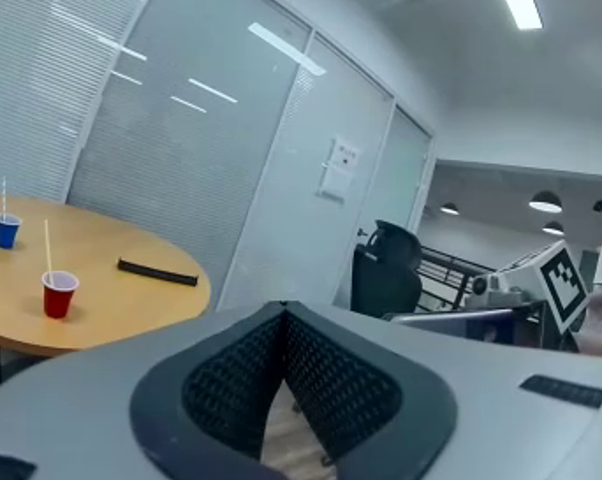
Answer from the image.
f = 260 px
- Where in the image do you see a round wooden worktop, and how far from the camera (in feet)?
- (124, 310), 1.9 feet
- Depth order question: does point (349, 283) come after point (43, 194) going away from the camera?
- Yes
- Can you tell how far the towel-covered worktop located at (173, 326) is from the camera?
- Not in view
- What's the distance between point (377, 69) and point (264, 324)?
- 8.4 feet
